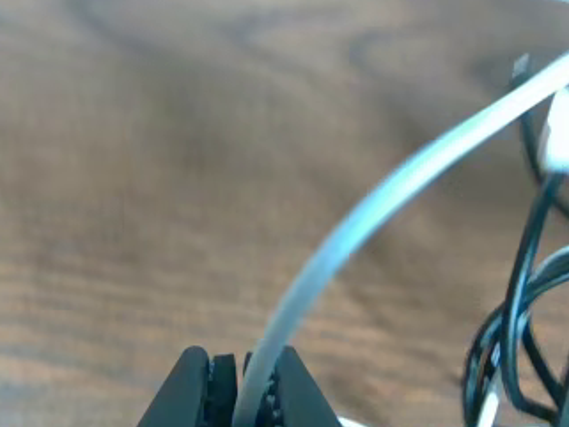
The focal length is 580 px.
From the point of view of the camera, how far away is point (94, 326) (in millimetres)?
312

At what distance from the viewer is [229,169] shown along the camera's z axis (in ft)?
1.208

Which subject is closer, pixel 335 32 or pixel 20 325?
pixel 20 325

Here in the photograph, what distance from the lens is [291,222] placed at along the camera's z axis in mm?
370

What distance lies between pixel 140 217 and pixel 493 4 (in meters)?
0.360

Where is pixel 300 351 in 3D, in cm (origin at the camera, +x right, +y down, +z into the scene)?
(0.8, 8.1, 34.6)

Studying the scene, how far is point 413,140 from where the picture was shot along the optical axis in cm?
42.4

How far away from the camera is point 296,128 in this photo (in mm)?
395

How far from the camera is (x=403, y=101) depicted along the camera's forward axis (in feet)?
1.418

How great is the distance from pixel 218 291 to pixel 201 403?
0.885 ft

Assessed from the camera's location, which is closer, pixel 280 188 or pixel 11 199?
pixel 11 199

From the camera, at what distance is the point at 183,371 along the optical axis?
0.082 m

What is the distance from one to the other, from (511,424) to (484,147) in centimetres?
19.4

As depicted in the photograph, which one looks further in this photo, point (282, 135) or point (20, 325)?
point (282, 135)

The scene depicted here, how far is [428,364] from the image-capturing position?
0.370m

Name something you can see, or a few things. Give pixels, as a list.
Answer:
- white cable (406, 181)

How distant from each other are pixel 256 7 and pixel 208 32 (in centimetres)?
4.6

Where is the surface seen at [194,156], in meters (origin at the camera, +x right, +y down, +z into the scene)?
(-0.058, -0.036, 0.363)
